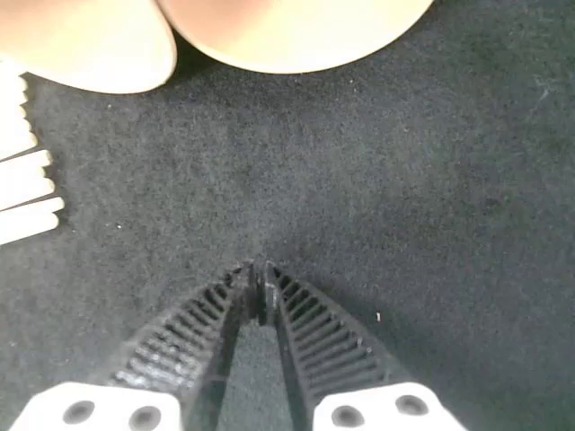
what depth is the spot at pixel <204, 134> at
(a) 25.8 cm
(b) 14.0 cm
b
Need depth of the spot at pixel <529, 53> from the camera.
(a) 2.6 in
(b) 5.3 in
b
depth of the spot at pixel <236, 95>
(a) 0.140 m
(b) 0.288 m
a
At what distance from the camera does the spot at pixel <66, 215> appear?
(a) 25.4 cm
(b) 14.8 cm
b
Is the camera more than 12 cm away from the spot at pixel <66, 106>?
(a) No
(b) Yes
b
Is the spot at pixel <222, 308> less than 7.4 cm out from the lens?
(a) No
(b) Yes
a
